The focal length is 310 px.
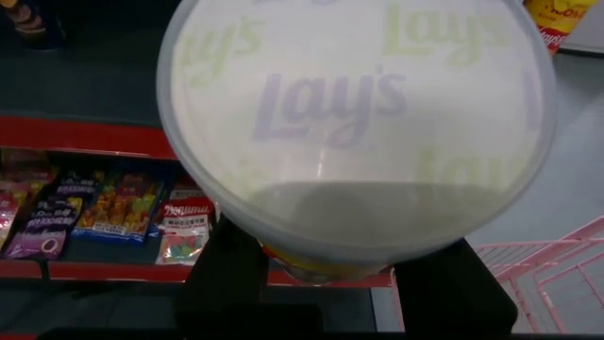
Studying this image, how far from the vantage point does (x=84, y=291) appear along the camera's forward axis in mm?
991

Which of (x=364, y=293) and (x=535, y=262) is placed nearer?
(x=535, y=262)

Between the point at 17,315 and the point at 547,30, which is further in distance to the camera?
the point at 17,315

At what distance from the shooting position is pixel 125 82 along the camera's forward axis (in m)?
0.477

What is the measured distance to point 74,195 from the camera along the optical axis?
77.2cm

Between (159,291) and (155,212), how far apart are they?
404 millimetres

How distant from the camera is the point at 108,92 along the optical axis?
45.7 cm

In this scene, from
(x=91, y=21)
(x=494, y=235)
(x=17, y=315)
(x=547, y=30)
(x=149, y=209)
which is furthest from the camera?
(x=494, y=235)

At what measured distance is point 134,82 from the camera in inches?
18.89

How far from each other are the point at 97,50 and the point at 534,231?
1.900 metres

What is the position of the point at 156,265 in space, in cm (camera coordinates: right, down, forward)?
(-32.6, 21.1, 69.9)

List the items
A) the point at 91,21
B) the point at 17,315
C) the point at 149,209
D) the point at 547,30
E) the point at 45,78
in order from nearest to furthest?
the point at 547,30, the point at 45,78, the point at 91,21, the point at 149,209, the point at 17,315

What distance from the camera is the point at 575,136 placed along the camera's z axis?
2151 millimetres

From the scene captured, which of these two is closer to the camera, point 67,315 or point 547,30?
point 547,30

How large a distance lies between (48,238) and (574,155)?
2672mm

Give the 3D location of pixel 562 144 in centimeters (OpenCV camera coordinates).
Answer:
(171.5, -18.0, 204.9)

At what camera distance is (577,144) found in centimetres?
208.6

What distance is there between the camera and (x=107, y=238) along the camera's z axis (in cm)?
70.6

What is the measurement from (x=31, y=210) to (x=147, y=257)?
313 millimetres

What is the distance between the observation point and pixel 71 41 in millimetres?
535

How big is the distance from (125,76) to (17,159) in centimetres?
61.0

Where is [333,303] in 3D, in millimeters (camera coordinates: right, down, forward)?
(108, 444, 1052)

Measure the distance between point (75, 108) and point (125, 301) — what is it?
79.8cm
